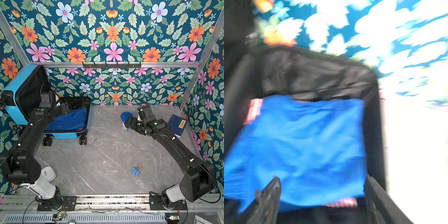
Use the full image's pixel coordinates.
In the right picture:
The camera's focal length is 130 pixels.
**What's the straight-line gap from fingertip to the blue cloth at (299, 147) (mm)? Just the number.**
199

